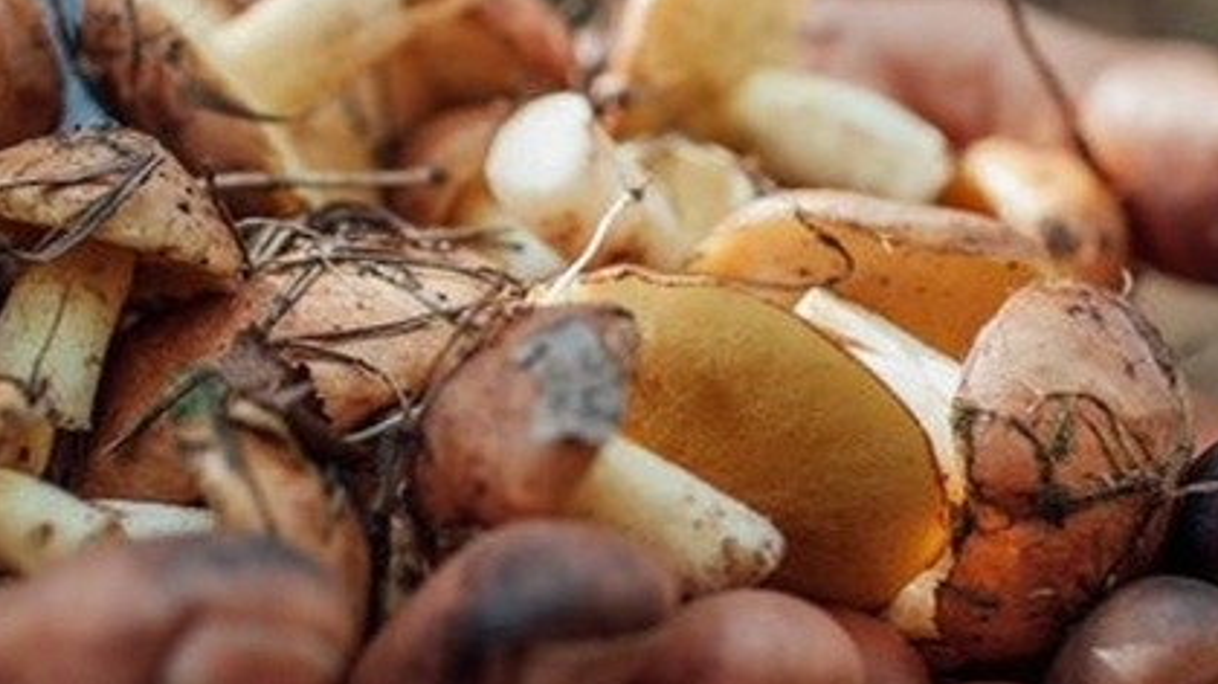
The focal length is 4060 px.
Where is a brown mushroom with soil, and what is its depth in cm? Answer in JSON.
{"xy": [572, 450], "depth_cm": 42.4}
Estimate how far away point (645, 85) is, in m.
0.54
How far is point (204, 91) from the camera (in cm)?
49.9
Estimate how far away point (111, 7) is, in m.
0.50
